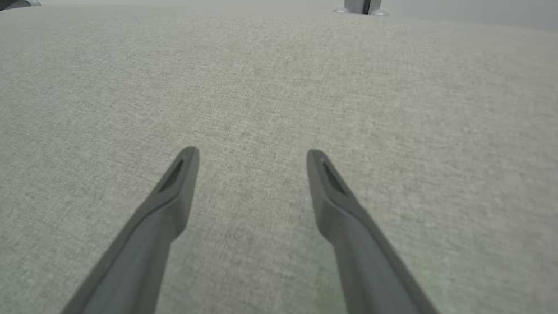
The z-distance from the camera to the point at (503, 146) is 13 cm.
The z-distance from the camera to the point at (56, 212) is 12 cm.
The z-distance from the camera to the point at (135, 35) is 24 cm.
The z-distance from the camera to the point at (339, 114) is 15 cm.
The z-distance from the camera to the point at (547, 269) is 10 cm.
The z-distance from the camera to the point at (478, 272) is 10 cm.
